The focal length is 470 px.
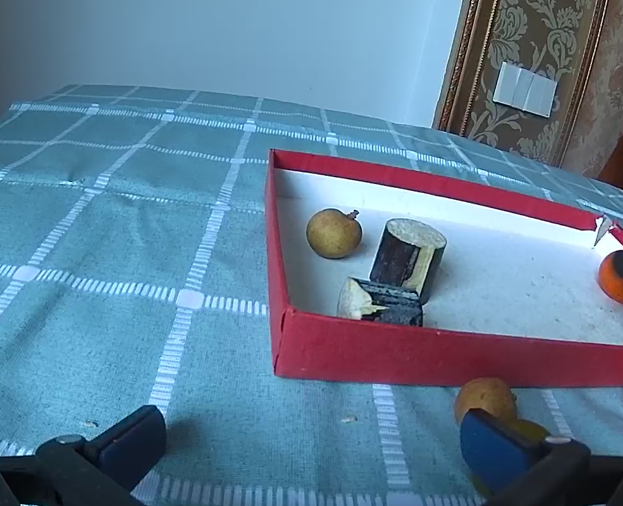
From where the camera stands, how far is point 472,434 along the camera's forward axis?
0.124 m

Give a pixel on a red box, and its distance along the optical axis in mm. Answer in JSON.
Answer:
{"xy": [454, 350], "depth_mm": 183}

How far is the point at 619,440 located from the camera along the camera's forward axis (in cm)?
18.3

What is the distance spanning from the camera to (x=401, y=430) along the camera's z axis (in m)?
0.175

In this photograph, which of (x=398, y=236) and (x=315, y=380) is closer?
(x=315, y=380)

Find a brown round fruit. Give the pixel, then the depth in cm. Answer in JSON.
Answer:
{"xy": [333, 232], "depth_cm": 26.2}

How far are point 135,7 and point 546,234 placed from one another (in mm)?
729

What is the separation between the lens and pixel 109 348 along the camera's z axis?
0.182m

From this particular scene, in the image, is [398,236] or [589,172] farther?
[589,172]

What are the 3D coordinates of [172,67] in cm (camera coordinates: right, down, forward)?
(-24.5, -33.6, 77.6)

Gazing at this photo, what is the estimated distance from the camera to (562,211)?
1.242 feet

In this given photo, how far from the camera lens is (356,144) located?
0.516 metres

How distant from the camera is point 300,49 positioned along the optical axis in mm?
825

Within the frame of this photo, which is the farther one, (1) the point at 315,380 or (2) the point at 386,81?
(2) the point at 386,81

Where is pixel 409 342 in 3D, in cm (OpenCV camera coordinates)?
(3.8, 3.4, 17.8)

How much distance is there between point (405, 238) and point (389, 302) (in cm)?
6.2

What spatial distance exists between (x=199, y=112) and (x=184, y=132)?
0.092m

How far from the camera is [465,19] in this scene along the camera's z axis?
78.5cm

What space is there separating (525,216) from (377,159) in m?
0.173
